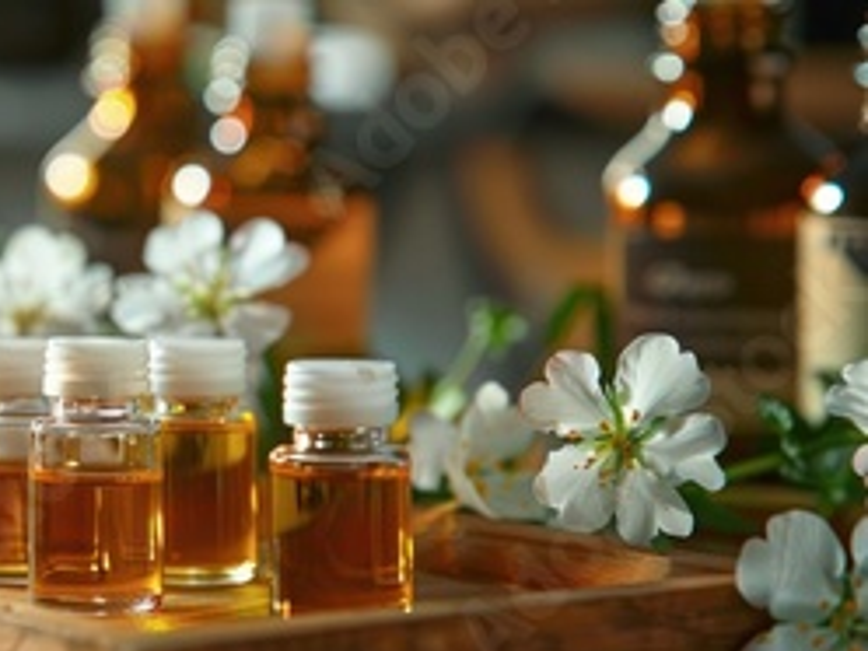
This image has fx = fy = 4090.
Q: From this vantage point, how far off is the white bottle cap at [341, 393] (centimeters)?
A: 74.7 cm
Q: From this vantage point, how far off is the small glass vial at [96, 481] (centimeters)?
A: 75.6 cm
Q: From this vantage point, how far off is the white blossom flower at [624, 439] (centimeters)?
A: 77.3 cm
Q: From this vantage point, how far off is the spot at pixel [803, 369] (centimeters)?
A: 92.2 cm
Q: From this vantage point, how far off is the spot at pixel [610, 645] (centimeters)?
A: 73.2 cm
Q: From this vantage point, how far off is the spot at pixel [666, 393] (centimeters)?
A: 76.7 cm
